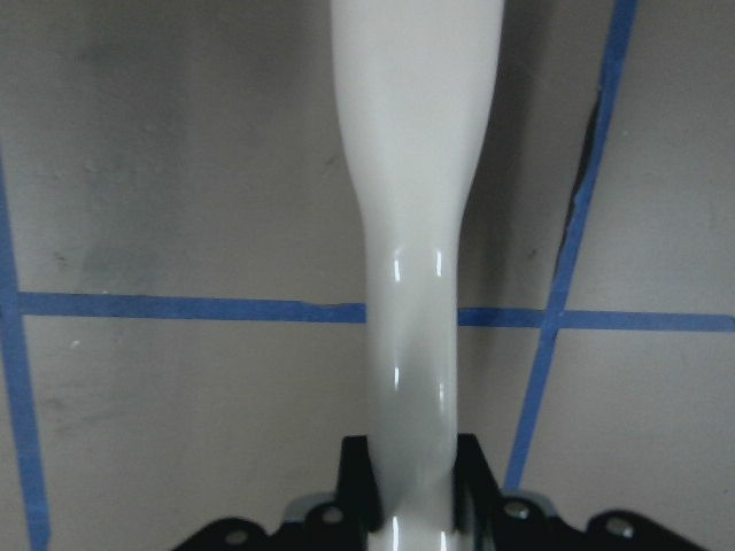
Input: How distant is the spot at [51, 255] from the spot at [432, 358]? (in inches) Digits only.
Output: 6
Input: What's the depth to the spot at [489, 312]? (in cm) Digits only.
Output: 25
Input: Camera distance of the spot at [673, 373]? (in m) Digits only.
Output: 0.29
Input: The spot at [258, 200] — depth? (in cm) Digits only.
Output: 22
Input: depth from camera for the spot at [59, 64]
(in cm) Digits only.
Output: 19
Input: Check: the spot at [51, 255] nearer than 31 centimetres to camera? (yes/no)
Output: yes
